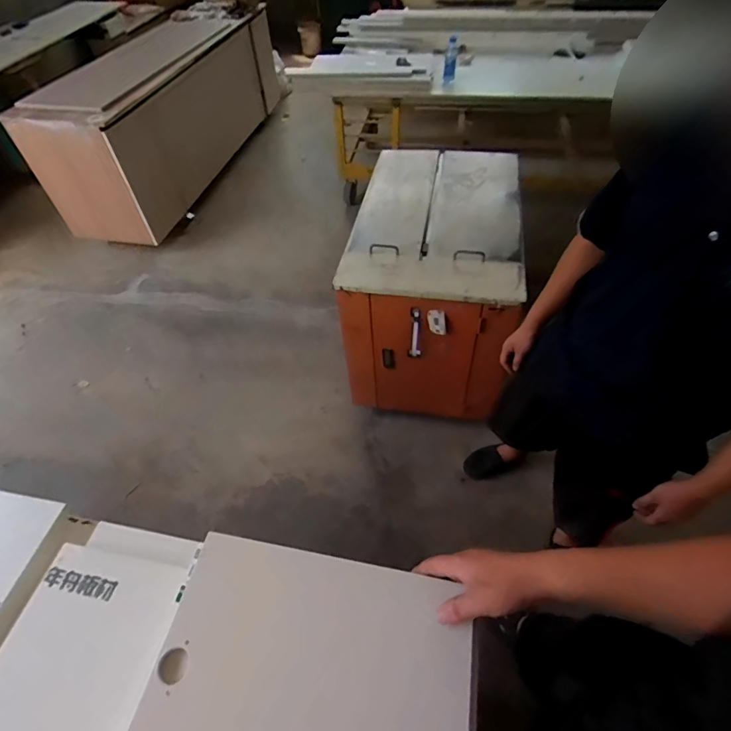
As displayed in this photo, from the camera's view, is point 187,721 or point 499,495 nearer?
point 187,721

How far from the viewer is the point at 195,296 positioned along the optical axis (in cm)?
213.5

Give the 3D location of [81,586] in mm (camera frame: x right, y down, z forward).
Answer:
(-397, 308, 595)

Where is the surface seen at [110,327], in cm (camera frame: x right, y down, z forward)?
(-130.8, -19.6, 218.7)

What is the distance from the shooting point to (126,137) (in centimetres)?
197.5

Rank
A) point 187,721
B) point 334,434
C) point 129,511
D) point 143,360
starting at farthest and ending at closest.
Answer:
point 143,360 → point 334,434 → point 129,511 → point 187,721

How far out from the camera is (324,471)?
1.565 m

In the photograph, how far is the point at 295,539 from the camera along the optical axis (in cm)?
146.6

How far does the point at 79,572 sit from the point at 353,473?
104.5cm

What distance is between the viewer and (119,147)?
1.984 meters

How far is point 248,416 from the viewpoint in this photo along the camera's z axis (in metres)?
1.783

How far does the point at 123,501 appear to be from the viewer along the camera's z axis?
1.427 metres

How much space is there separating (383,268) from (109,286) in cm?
173.9

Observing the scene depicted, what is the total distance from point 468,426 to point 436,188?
2.918ft

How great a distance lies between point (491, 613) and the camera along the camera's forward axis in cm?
46.2

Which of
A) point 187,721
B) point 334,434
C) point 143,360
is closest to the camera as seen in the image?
point 187,721

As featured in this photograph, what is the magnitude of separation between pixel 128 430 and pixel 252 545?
4.587 feet

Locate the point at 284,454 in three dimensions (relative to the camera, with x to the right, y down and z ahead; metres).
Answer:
(-0.318, 0.347, 1.670)

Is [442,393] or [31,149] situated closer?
[442,393]

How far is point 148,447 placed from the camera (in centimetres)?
160.5

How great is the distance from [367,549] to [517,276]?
98.2 cm

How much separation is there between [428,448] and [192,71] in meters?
2.324

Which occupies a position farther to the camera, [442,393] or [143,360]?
[143,360]
